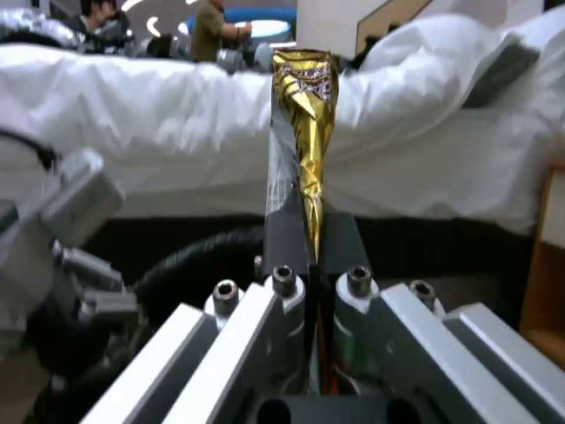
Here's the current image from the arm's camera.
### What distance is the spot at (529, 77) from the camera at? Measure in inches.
30.8 inches.

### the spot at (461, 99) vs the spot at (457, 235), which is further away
The spot at (457, 235).

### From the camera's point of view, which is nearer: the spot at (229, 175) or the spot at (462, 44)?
The spot at (229, 175).

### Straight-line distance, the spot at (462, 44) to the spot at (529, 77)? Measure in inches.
10.6 inches.

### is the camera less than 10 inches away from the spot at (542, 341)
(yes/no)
No.

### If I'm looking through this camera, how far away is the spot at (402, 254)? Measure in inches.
28.6 inches.

